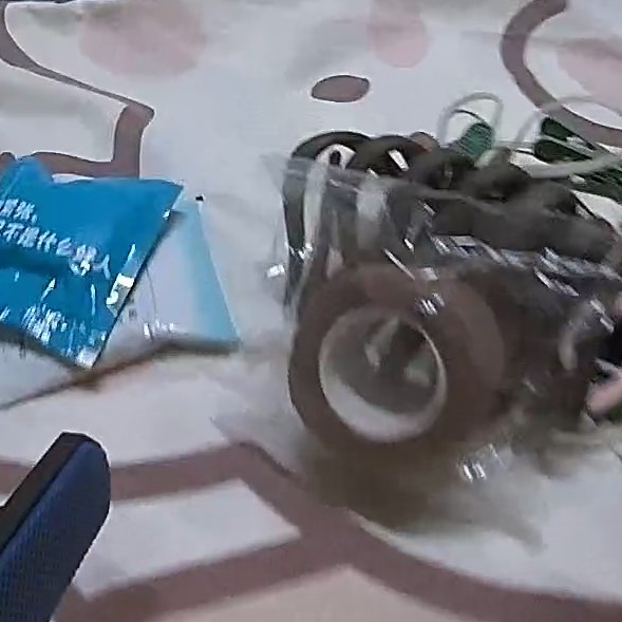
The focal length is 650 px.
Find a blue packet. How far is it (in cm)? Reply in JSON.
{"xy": [50, 260], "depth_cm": 17.1}
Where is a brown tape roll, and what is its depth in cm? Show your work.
Location: (413, 427)
Opposite edges: (294, 342), (500, 393)
Apparent span = sqrt((500 - 294)^2 + (393 - 342)^2) = 212 px
True span: about 4.7 cm
Depth = focal length * true span / apparent span = 650 * 4.7 / 212 = 14.4 cm
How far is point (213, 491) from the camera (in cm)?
15.2
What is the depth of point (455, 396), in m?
0.14
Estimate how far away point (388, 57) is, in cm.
28.1
